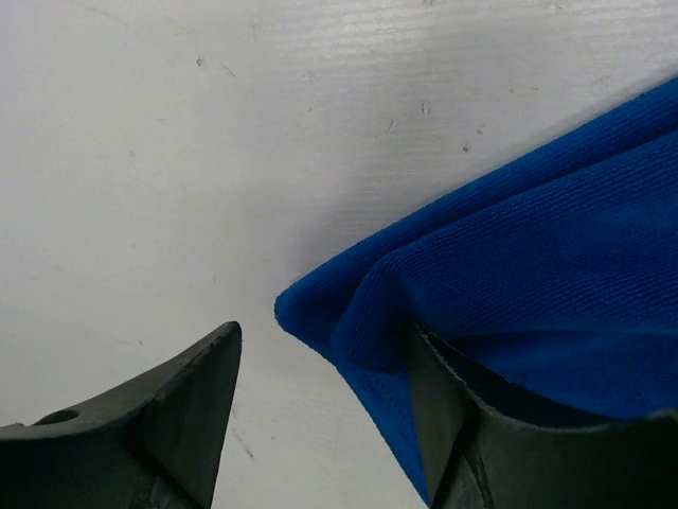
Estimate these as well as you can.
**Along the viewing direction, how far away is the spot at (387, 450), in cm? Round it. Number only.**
20

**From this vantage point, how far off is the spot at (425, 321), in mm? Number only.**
142

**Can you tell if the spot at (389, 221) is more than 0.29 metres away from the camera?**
Nope.

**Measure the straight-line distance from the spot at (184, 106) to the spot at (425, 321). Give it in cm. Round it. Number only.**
12

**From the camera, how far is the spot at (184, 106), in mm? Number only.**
161

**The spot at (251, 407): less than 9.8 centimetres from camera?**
Nope.

